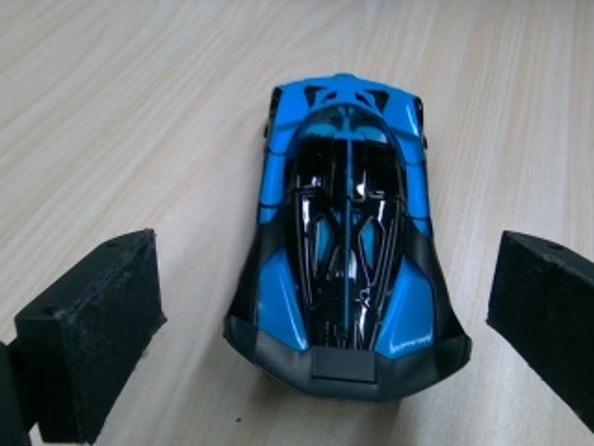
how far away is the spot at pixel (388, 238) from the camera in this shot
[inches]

5.2 inches

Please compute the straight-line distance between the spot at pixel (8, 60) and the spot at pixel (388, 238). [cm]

24.1 centimetres

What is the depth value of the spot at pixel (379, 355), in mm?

111 millimetres

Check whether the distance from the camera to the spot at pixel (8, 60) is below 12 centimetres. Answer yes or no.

No

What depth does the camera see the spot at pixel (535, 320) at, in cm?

8.2 centimetres

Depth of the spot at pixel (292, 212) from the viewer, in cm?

13.8 centimetres

